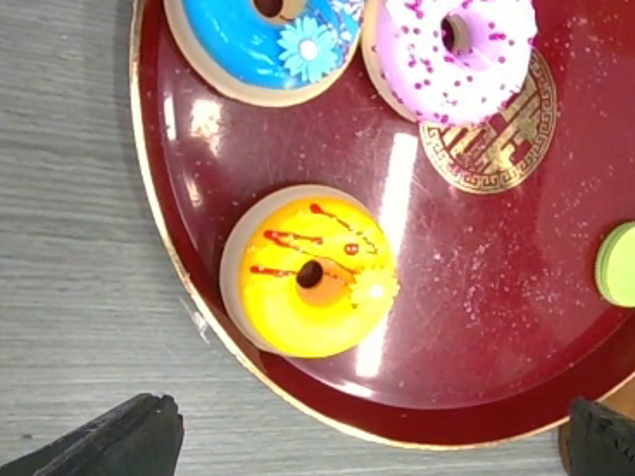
Prompt: Hey, quick question: would the yellow donut located at (297, 271) be too wide for the gripper if the fingers open to 4.1 centimetres?
Response: yes

Prompt: For the blue donut located at (282, 52) to reach the yellow donut located at (297, 271), which vertical direction in the image does it need to move?
Response: down

